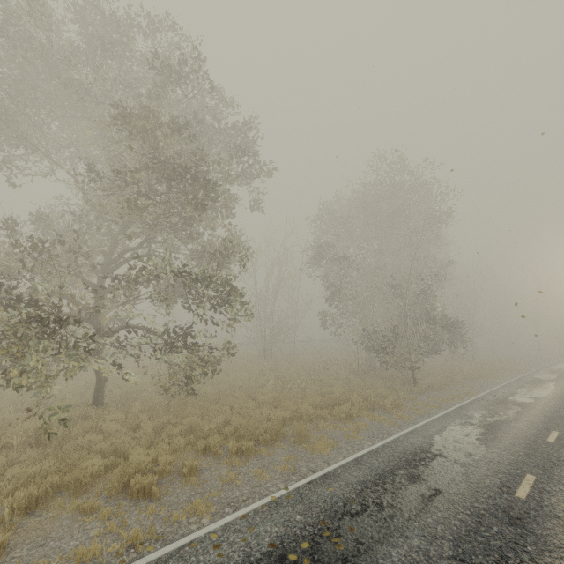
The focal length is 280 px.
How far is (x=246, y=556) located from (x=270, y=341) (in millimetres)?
22980

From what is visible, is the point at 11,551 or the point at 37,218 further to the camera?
the point at 37,218

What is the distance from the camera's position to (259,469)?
7.76m

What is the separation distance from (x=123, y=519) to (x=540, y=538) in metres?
7.80

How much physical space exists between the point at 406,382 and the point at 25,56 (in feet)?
77.2

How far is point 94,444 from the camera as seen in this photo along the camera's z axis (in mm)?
8758

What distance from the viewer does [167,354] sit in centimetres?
1065

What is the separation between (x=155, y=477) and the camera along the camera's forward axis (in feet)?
21.6

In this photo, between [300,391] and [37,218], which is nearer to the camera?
[37,218]

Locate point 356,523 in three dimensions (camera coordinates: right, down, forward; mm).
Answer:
(1430, 4644, 5414)

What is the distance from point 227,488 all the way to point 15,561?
12.4 ft

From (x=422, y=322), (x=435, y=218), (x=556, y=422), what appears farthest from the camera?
(x=435, y=218)

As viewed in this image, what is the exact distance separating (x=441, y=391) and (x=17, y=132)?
24020 millimetres

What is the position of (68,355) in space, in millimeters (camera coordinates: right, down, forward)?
(-5325, 1834, 7027)

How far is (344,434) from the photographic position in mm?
10156

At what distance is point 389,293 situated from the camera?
733 inches

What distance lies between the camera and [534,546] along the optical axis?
495 cm

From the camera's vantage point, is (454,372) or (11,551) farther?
(454,372)

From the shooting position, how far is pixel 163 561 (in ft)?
14.9

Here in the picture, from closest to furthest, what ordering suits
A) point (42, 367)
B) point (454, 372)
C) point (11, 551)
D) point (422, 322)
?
point (11, 551), point (42, 367), point (422, 322), point (454, 372)

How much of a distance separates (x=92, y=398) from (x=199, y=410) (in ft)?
14.6

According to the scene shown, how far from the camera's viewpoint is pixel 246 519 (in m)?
5.54

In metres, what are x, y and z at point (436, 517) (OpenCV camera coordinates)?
(3.08, 4.70, 5.62)
